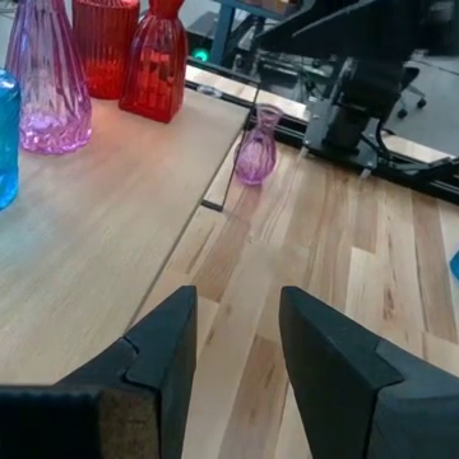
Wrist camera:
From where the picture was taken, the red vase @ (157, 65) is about 0.36 m away.
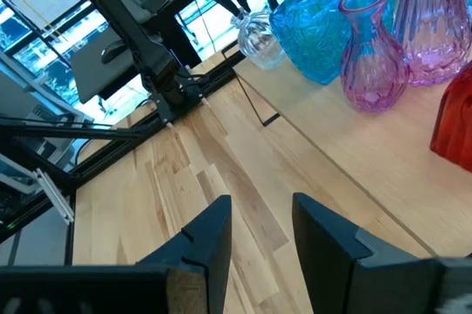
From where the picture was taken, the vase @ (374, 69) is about 0.25 m away.
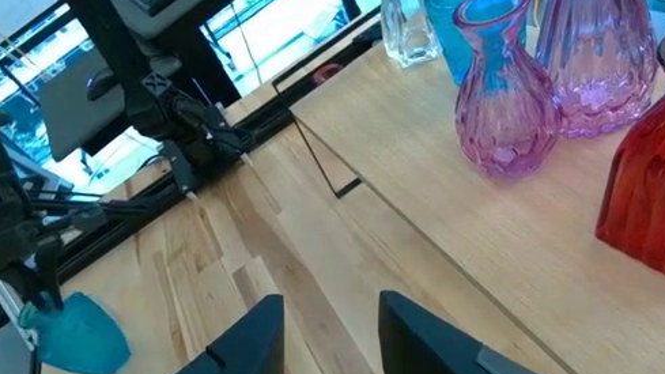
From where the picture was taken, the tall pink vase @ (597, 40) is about 0.25 m away.
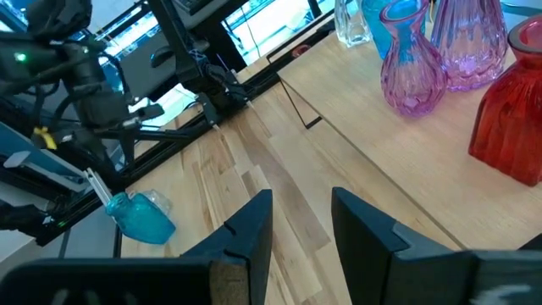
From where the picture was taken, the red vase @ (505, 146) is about 0.20 m away.
